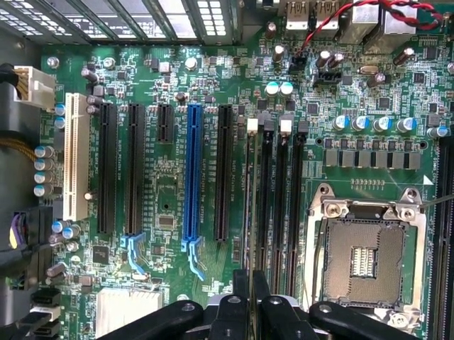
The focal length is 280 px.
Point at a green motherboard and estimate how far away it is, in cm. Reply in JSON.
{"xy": [355, 163], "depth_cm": 18.1}
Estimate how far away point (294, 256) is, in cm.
18.8
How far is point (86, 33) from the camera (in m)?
0.183
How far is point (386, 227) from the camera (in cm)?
18.3
